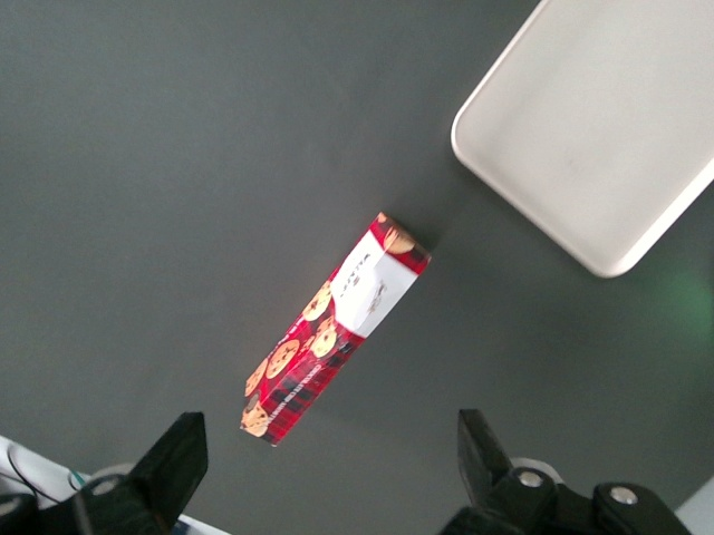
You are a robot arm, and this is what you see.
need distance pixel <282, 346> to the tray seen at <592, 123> 40.0 cm
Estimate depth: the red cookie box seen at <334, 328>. 39.9 cm
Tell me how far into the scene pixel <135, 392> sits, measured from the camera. 49.3 cm
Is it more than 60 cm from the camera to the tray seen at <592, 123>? no
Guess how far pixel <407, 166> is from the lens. 44.0 cm
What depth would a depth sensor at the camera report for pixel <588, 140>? 44.7 cm
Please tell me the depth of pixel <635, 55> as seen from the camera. 42.3 cm
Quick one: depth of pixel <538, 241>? 48.0 cm
